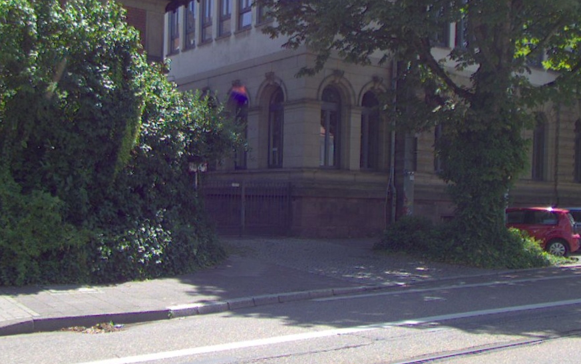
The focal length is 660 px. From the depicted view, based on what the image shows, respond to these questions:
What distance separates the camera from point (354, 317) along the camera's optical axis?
811cm

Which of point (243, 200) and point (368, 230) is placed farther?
point (243, 200)

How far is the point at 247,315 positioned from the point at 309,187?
15370mm

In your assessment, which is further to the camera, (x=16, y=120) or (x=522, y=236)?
(x=522, y=236)

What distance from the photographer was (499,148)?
17797 millimetres

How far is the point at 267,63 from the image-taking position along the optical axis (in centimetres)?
2445

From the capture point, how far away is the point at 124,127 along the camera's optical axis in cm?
1178

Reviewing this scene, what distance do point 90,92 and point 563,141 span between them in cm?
2663

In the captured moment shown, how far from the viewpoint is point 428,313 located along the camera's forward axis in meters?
8.50

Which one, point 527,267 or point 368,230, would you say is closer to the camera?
point 527,267

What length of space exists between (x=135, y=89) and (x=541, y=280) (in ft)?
27.0

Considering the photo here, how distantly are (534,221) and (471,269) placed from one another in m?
7.18

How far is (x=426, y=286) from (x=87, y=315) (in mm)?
5928

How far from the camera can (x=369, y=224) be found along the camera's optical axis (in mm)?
25006

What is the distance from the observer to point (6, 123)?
1106 centimetres

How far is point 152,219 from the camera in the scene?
12357 millimetres

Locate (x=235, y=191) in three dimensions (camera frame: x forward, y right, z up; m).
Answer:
(25.60, -2.21, -0.37)

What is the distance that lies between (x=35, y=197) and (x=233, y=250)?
5.65m

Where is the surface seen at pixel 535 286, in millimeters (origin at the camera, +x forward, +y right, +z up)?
(11992, 4190, -1746)

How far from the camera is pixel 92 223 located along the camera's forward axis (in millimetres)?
11171

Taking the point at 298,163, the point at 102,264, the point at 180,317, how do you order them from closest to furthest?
the point at 180,317 → the point at 102,264 → the point at 298,163

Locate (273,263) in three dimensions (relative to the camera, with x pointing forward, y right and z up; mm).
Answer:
(13616, -374, -1629)

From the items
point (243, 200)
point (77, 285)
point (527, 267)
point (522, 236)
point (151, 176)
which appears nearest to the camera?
point (77, 285)
